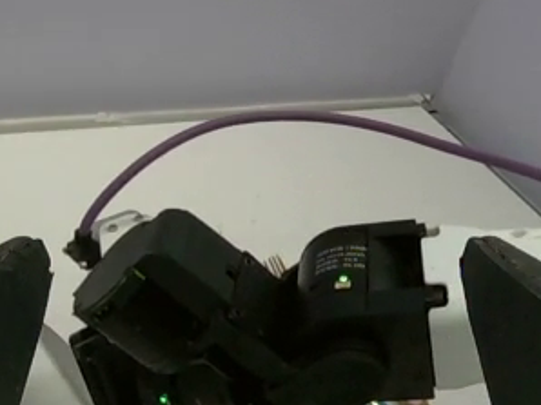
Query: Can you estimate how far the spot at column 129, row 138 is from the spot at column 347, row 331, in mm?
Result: Around 555 millimetres.
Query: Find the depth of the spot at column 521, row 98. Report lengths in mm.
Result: Maybe 1008 millimetres.
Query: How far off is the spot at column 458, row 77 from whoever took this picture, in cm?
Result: The spot at column 458, row 77 sits about 110.7 centimetres away.
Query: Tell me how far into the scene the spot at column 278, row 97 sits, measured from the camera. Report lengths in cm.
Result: It's 98.1 centimetres away.
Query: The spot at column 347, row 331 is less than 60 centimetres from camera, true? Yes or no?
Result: yes
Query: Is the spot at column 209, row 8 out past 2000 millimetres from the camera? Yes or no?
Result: no
